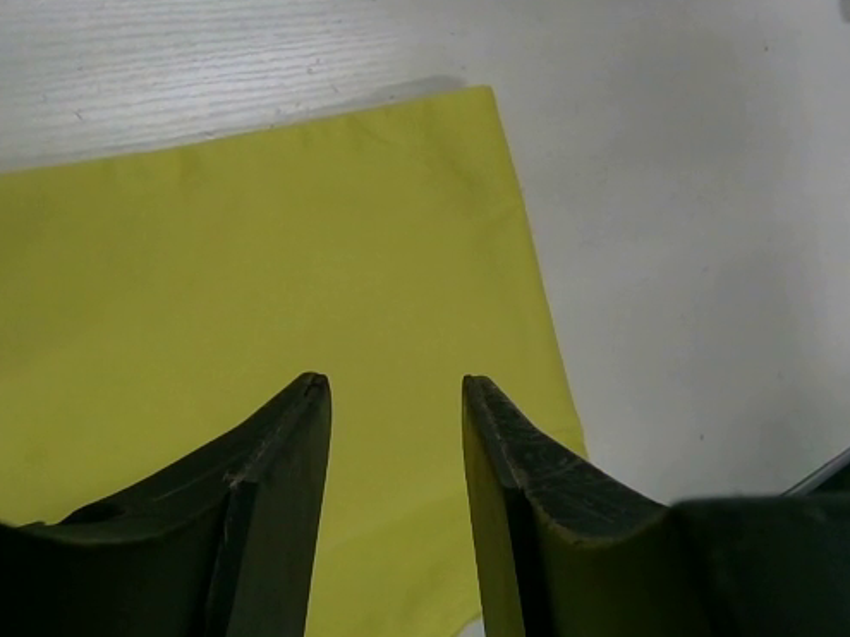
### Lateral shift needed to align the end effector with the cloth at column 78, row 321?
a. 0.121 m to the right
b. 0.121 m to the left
b

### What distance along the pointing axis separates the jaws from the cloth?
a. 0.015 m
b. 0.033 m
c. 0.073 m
c

